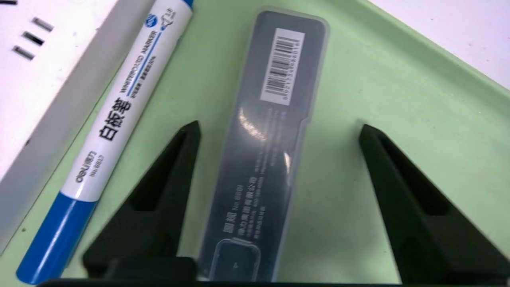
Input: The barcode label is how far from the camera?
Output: 12 cm
